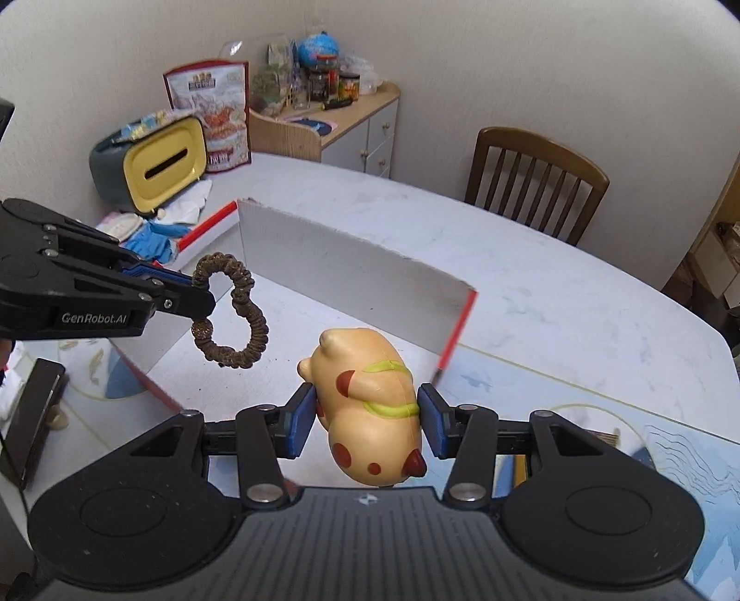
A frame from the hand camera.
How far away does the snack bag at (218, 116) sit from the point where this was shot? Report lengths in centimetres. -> 51.5 centimetres.
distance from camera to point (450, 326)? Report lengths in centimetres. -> 32.6 centimetres.
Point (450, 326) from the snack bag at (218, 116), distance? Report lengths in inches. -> 21.2 inches.
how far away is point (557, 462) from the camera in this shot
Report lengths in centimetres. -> 6.1 centimetres.
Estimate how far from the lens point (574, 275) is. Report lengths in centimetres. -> 47.8 centimetres.
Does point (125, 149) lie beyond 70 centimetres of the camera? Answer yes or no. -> No.
